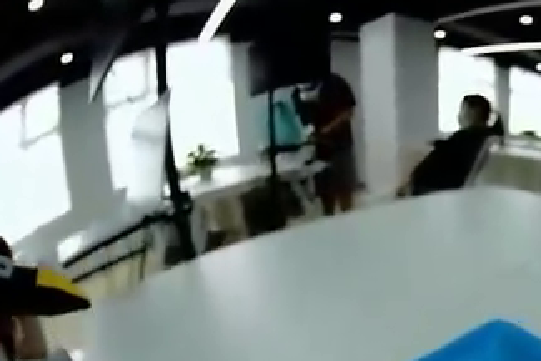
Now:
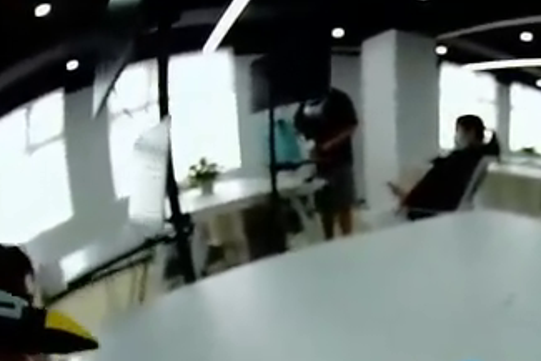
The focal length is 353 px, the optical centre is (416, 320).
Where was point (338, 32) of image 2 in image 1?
[336, 17]
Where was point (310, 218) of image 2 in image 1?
[310, 202]
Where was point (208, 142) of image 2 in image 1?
[206, 129]
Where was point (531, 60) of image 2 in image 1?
[531, 44]
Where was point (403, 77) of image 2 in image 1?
[402, 61]
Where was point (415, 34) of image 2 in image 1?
[413, 18]
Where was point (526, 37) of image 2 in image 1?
[526, 20]
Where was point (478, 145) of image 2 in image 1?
[482, 126]
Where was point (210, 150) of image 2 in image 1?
[208, 137]
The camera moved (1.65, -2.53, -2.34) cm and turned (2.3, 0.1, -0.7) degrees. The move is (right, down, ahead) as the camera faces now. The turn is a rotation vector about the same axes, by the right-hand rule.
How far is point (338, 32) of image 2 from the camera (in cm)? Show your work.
In image 1: (336, 17)
Lens distortion: too large to triangulate
Estimated depth ≈ 292.2 cm
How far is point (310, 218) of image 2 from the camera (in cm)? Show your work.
In image 1: (310, 202)
Lens distortion: too large to triangulate
Estimated depth ≈ 233.1 cm
